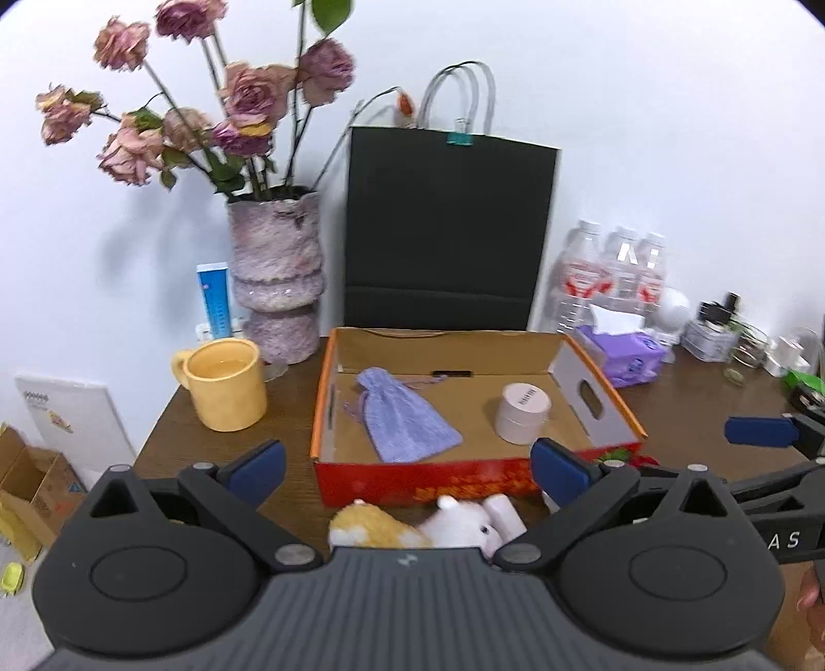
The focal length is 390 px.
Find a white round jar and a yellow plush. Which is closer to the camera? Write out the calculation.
White round jar: at (522, 413), depth ~ 40.3 cm
Yellow plush: at (369, 532), depth ~ 26.4 cm
Depths: 26.4 < 40.3
Closer to the camera: yellow plush
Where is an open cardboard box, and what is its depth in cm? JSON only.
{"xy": [588, 403], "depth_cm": 45.3}
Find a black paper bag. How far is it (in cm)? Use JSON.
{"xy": [444, 233], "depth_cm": 45.2}
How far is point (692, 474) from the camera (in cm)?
7.5
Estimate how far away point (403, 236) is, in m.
0.453
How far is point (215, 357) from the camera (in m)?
0.447
